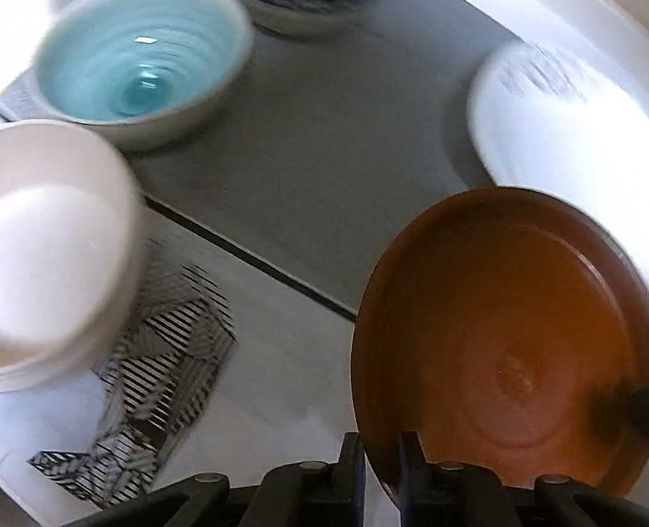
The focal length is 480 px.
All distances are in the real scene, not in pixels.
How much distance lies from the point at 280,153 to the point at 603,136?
0.275 m

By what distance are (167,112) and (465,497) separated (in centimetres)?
21.8

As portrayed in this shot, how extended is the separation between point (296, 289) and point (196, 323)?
0.055 metres

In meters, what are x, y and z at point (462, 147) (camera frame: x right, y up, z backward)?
(0.092, 0.081, -0.313)

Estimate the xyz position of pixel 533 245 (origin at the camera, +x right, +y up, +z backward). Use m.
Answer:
(0.084, 0.009, -0.181)

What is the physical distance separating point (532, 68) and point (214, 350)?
0.331 m

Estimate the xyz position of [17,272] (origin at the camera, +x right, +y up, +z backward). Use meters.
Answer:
(-0.149, 0.001, -0.198)

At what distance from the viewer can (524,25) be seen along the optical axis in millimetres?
402

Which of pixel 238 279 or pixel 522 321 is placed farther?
pixel 238 279

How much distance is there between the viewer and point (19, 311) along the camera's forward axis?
191mm

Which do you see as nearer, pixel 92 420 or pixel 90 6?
pixel 92 420

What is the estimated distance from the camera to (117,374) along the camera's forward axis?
0.197 meters

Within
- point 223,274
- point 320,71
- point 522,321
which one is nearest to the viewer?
point 522,321

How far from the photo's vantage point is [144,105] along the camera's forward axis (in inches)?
10.58

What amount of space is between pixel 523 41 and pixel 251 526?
443 mm

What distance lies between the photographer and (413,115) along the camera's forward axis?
317 mm

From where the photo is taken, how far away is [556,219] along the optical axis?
0.178 m

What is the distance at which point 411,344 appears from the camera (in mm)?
168

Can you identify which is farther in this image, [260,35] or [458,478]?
[260,35]

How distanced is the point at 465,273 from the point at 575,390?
0.070 meters

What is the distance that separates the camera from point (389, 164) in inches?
11.61

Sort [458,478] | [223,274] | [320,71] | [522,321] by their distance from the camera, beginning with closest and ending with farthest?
[458,478] → [522,321] → [223,274] → [320,71]

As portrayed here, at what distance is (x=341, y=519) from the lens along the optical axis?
89mm
